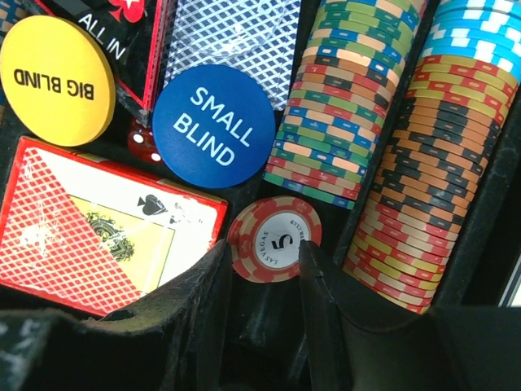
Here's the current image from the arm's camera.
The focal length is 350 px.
How far forward of the tool tip is the blue button seen at [214, 121], along the tool axis in metres? No need to be exact. Leave out the unit.
0.03
Please find the distance between the yellow button seen at [56, 75] and the gripper's fingertips. Measure in metres. No need to be exact. Leave out the unit.
0.10
left or right of the gripper, the blue button seen at [214, 121]?
left
